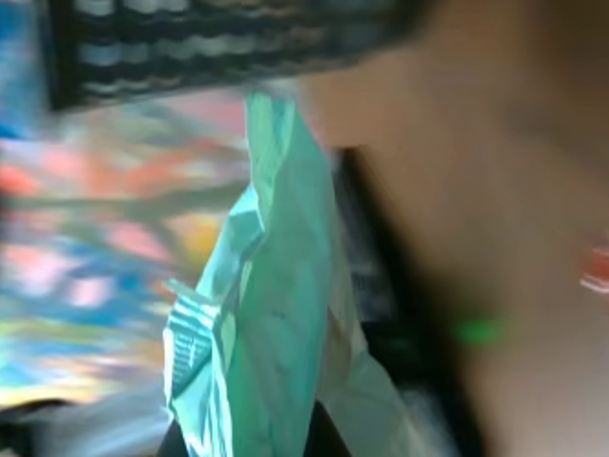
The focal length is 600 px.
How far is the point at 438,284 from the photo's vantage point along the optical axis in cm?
45.8

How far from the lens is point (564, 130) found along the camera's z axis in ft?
1.083

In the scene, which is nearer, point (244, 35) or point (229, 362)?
point (229, 362)

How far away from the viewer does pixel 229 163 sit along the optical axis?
3.767 ft

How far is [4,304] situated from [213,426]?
4.699ft

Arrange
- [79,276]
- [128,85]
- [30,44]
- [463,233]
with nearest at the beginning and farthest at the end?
[30,44] → [128,85] → [463,233] → [79,276]

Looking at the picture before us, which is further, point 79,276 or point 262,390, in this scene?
point 79,276

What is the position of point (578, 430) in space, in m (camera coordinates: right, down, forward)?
(0.147, 0.110, 0.337)

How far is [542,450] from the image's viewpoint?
1.194 feet

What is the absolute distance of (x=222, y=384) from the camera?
0.079m

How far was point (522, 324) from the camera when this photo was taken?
0.373 metres

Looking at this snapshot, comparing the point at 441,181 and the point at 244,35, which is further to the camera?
the point at 441,181

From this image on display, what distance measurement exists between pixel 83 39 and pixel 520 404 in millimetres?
346

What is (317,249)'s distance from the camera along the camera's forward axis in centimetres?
9.8

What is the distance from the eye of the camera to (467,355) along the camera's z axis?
0.429 metres

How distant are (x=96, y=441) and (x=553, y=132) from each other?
16.11 inches

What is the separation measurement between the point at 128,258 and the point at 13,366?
562mm

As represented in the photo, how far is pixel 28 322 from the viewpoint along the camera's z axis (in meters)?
1.405

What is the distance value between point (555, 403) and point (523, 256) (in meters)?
0.085

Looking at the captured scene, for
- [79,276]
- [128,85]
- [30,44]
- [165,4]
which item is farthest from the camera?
[79,276]

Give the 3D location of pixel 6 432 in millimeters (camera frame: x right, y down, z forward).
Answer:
(-279, 191, 523)

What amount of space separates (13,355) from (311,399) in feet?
5.418

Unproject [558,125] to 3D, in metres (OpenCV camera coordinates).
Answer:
(0.134, -0.055, 0.334)
